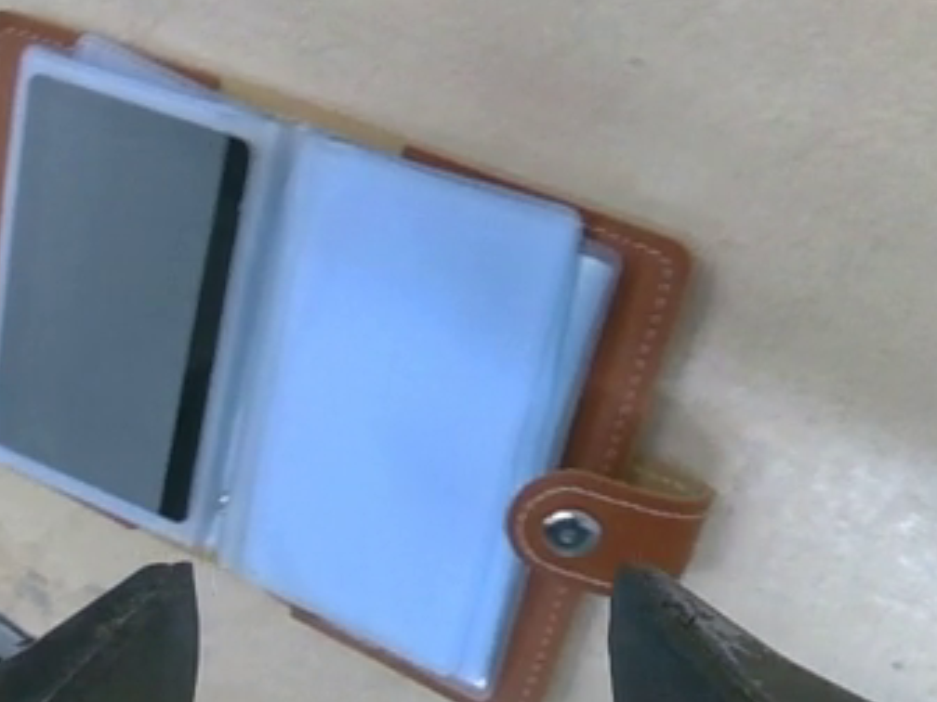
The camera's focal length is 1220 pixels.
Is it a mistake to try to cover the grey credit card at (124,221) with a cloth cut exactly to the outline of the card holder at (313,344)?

no

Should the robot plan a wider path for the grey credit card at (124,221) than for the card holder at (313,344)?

no

